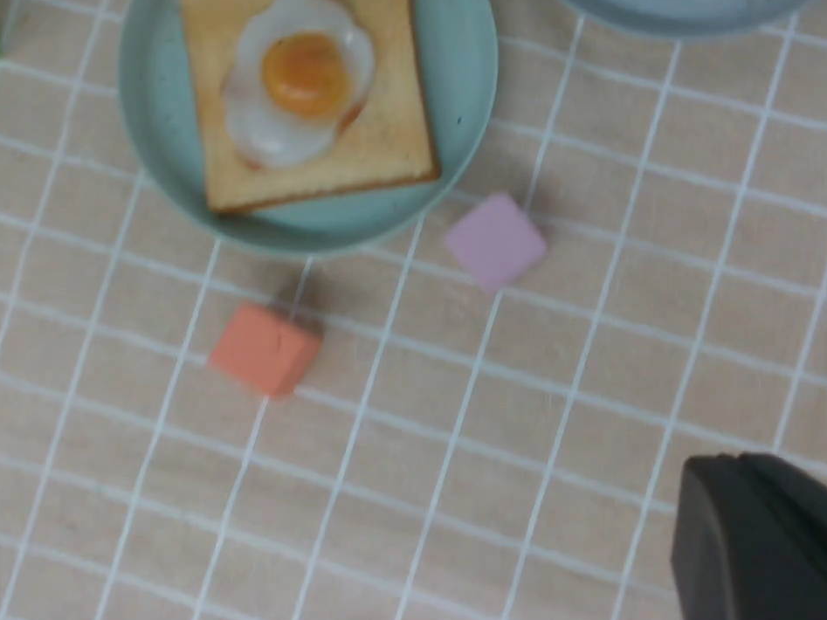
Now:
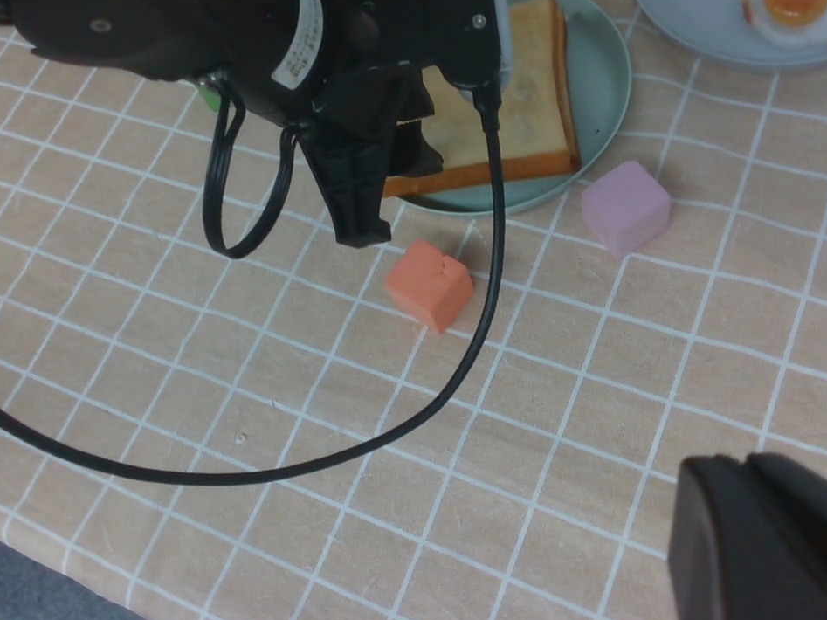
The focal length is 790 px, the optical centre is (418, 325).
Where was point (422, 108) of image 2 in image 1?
moved
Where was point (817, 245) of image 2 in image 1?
[715, 278]
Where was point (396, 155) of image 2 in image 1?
moved
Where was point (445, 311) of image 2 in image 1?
[289, 381]
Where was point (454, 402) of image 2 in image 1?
[312, 477]
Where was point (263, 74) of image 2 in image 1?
moved
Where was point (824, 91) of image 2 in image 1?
[735, 60]
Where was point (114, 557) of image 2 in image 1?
out of view
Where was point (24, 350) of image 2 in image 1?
out of view
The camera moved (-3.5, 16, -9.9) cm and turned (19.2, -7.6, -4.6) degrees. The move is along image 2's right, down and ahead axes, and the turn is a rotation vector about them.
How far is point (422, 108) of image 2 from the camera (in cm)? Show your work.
Same point in image 1: it moved, so can't triangulate
Estimated depth ≈ 40.0 cm
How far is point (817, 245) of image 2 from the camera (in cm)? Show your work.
Same point in image 1: (715, 278)
Lens distortion: small
Corrected for the turn = (715, 278) rotated by (-19.2, 7.6, 4.6) degrees = (851, 586)
Parallax in y = 586 − 245 = 341 px
Pixels from centre = 586 − 325 = 261 px
Depth = (focal length × move down − pixels from centre × move ahead) ÷ parallax = (790 × 16 − 261 × (-9.9)) ÷ 341 = (12640 − (-2583.9)) ÷ 341 = 15223.9 ÷ 341 = 44.6 cm
